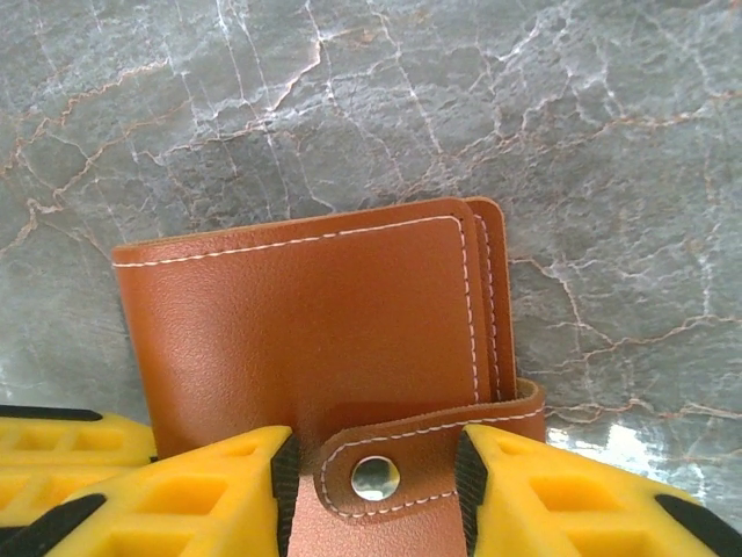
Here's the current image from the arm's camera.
distance from camera to the fastened snap strap at (377, 478) (inches) ... 4
